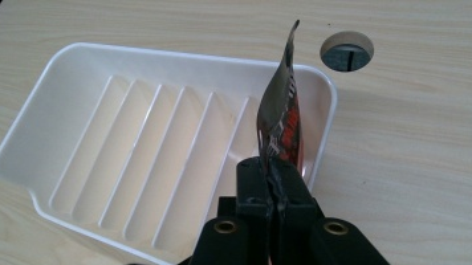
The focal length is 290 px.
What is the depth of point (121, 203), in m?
0.214
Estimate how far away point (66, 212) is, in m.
0.227
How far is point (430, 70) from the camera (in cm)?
25.2
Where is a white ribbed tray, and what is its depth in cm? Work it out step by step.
Position in the image: (130, 138)
Edges: (92, 236), (167, 51)
Size in pixels = √((167 − 92)² + (236 − 51)²) = 200 px
Physical size ≈ 14.9 cm
Distance = focal length × physical size / size in pixels = 290 × 14.9 / 200 = 21.6 cm
